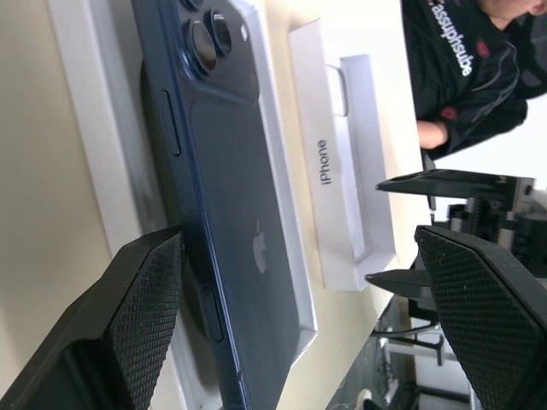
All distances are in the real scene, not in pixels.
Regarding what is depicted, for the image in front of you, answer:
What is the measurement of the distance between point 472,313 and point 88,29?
12.6 centimetres

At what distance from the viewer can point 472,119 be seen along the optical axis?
967 mm

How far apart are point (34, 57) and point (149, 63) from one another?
0.033 m

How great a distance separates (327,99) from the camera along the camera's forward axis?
0.232 m

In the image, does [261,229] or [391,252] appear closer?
[261,229]

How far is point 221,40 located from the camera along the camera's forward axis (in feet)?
0.399

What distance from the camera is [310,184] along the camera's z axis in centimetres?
24.3

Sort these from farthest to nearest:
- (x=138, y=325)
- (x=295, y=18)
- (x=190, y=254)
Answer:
1. (x=295, y=18)
2. (x=190, y=254)
3. (x=138, y=325)

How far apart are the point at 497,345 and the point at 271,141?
14.7 cm

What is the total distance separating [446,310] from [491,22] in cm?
113.7

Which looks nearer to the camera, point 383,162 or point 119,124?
point 119,124

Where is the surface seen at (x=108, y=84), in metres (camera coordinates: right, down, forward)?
(-0.050, -0.037, 0.099)

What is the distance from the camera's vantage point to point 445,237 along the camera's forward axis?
0.088m

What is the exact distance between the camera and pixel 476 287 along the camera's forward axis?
72 mm

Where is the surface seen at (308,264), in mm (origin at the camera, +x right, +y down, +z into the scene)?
(23, 39, 232)

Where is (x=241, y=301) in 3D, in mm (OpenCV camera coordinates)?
(-10, 30, 107)

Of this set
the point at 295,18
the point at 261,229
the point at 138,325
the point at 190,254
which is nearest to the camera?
the point at 138,325

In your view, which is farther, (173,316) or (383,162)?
(383,162)

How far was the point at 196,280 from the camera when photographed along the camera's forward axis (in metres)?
0.098

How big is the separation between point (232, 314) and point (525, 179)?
0.194m

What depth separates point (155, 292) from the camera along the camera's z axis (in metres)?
0.075

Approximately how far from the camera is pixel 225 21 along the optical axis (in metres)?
0.128
